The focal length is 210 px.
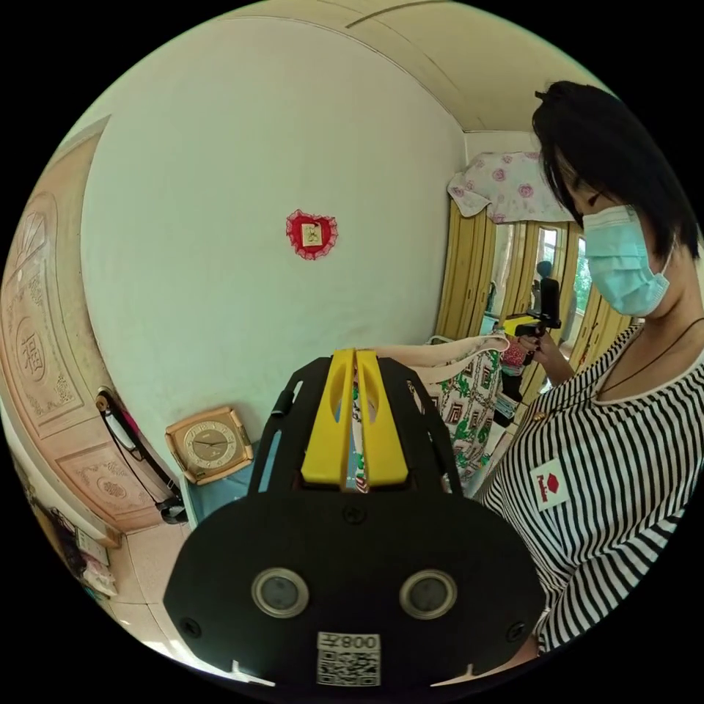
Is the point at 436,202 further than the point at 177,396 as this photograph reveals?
Yes

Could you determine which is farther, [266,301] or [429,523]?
[266,301]

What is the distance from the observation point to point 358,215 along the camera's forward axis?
1.18 m

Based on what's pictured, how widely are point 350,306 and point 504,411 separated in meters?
1.41

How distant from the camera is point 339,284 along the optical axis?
1.30 meters

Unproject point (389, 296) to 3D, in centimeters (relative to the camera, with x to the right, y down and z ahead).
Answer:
(28.1, -51.3, 166.1)

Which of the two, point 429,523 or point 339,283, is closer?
point 429,523

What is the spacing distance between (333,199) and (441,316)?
60.39 inches

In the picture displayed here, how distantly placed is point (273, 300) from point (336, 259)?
18.99 inches

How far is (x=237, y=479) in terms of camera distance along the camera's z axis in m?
0.97

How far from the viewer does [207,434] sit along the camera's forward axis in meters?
0.93

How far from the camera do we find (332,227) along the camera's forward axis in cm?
110.5

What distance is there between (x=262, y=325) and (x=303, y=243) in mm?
517

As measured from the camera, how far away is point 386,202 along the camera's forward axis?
126.7 centimetres

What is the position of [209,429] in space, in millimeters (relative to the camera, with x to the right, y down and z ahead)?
(-829, 404, 947)

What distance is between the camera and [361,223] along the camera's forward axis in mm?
1221

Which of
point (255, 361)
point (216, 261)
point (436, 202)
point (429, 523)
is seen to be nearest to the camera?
point (429, 523)

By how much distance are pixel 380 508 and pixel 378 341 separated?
175.8cm

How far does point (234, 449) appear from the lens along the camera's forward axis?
1.05 m

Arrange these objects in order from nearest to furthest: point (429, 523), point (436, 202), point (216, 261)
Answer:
point (429, 523) → point (216, 261) → point (436, 202)

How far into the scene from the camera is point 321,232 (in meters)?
1.07

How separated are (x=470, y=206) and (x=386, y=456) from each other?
2.47 meters

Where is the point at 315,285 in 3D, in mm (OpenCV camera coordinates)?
(-243, -440, 1193)
